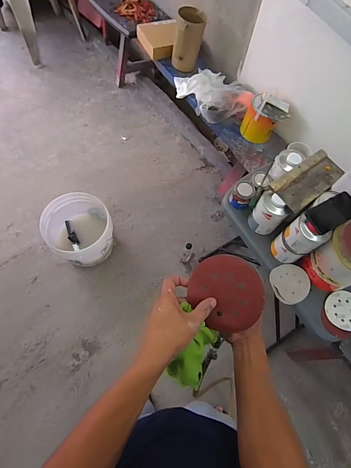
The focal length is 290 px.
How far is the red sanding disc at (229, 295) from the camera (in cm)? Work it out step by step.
Edges: (225, 254), (225, 335)
Actual span ~ 12.6 cm
Apparent span = 335 - 254 = 81 px
Distance = focal length * actual span / apparent span = 290 * 12.6 / 81 = 45.1 cm
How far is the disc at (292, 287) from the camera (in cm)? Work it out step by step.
Edges: (269, 283), (310, 283)
Actual span ~ 13.0 cm
Apparent span = 310 - 269 = 41 px
Distance = focal length * actual span / apparent span = 290 * 13.0 / 41 = 92.0 cm
